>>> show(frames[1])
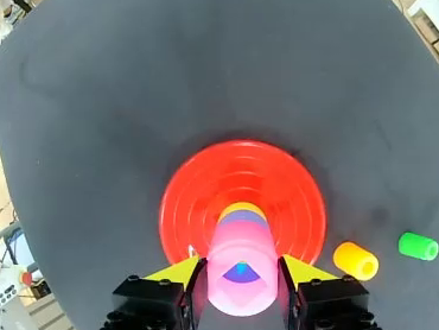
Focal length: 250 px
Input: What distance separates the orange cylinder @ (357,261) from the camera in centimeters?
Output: About 20 cm.
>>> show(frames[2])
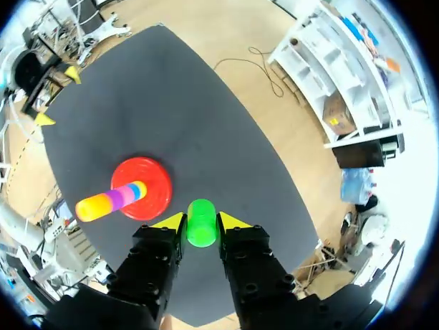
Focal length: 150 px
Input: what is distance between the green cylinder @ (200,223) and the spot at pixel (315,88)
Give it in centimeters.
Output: That's roughly 146 cm.
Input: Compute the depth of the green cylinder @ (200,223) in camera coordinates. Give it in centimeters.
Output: I'd say 11 cm.
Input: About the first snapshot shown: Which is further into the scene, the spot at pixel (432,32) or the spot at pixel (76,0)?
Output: The more distant is the spot at pixel (432,32).
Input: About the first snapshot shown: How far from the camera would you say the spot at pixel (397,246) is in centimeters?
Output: The depth is 24 cm.
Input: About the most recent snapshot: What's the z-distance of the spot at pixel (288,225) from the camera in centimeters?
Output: That's 46 cm.
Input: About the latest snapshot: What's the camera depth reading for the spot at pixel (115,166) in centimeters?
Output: About 35 cm from the camera.
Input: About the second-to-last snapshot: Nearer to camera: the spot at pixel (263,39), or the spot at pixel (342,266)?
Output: The spot at pixel (342,266) is in front.
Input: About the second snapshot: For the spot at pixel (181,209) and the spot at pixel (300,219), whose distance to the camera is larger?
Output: The spot at pixel (300,219).
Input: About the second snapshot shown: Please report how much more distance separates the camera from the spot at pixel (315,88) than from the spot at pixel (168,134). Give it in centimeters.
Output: The spot at pixel (315,88) is farther by 64 cm.
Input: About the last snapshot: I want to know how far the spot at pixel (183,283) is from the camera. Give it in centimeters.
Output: The spot at pixel (183,283) sits about 38 cm away.
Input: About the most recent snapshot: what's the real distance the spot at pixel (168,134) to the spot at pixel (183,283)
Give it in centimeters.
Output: roughly 48 cm
